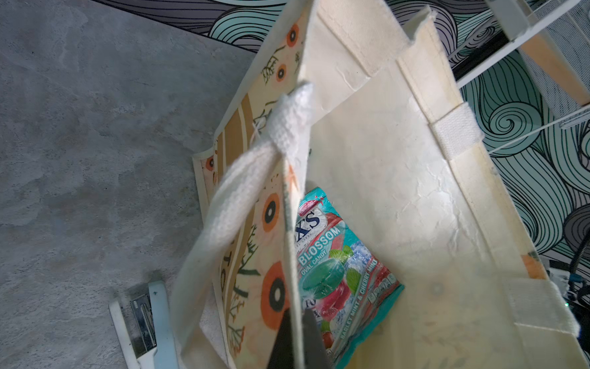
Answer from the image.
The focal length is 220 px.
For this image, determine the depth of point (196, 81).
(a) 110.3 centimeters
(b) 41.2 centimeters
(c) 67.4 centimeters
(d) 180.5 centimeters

b

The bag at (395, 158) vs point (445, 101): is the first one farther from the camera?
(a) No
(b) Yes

b

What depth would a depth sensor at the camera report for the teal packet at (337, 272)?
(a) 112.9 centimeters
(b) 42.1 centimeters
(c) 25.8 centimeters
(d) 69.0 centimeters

c

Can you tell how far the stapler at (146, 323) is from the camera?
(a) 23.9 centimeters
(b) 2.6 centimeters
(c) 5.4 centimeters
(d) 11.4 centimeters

a

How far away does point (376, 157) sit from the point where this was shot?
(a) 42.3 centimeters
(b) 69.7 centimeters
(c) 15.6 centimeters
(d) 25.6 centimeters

d

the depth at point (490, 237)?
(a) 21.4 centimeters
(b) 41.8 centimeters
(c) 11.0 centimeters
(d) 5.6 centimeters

a

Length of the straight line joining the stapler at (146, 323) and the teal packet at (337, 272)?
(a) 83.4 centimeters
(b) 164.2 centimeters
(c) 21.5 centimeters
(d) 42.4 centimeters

c

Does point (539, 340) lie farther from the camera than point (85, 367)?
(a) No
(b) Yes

a

